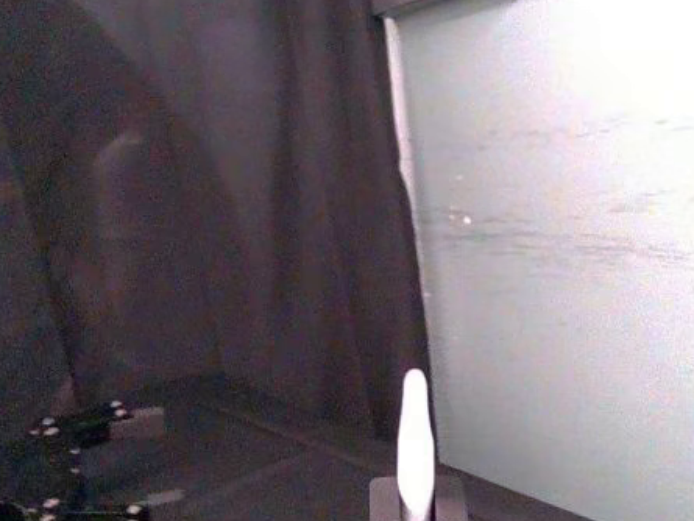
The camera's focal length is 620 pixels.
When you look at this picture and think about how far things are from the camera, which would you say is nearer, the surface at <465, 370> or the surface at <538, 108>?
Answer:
The surface at <538, 108>.
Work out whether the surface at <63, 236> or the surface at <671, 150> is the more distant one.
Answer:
The surface at <63, 236>.
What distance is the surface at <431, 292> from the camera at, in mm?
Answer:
939 millimeters.
